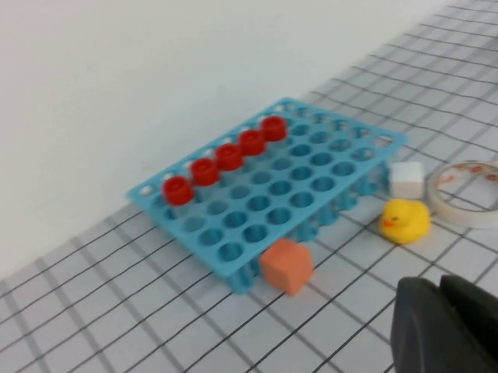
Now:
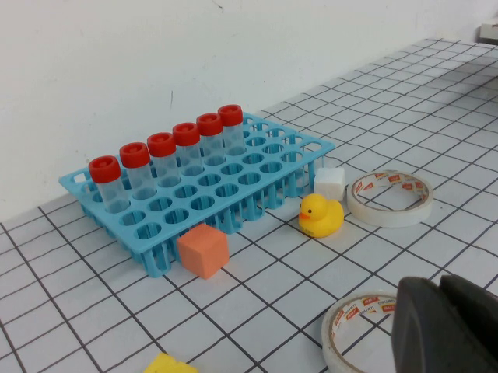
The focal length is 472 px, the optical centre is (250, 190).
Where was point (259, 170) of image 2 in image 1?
[331, 173]
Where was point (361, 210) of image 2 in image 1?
[447, 211]
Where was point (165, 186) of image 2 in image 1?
[236, 197]
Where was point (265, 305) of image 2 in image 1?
[361, 326]
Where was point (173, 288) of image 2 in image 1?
[261, 307]
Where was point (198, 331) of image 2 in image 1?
[296, 355]
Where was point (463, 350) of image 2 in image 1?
on the gripper
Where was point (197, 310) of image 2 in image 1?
[290, 332]
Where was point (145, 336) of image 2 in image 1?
[242, 362]
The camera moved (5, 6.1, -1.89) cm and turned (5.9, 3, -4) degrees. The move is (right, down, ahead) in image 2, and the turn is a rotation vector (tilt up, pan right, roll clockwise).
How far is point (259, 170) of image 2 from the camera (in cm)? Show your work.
Same point in image 1: (331, 173)
Lens distortion: small
Corrected for the turn = (331, 173) rotated by (-5.9, -3, 4) degrees = (305, 226)
Shift in y = 226 - 170 = 56 px
Pixels from centre = 226 - 190 = 36 px
Depth = (focal length × move down - pixels from centre × move ahead) / shift = (472 × 6.1 - 36 × (-1.89)) / 56 = (2879.2 - (-68.04)) / 56 = 2947.24 / 56 = 52.6 cm
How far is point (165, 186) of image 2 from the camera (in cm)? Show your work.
Same point in image 1: (236, 197)
Lens distortion: small
Corrected for the turn = (236, 197) rotated by (-5.9, -3, 4) degrees = (209, 244)
Shift in y = 244 - 186 = 58 px
Pixels from centre = 244 - 190 = 54 px
Depth = (focal length × move down - pixels from centre × move ahead) / shift = (472 × 6.1 - 54 × (-1.89)) / 58 = (2879.2 - (-102.06)) / 58 = 2981.26 / 58 = 51.4 cm
